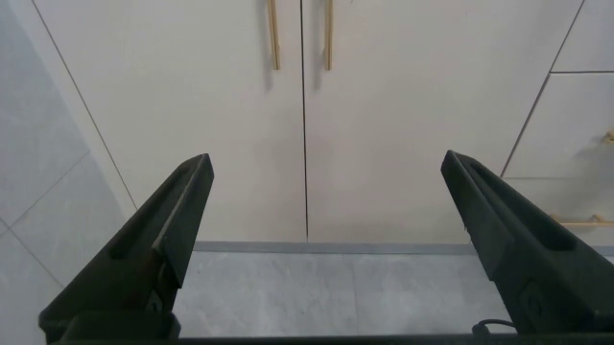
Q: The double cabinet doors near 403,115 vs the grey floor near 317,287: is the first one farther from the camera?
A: No
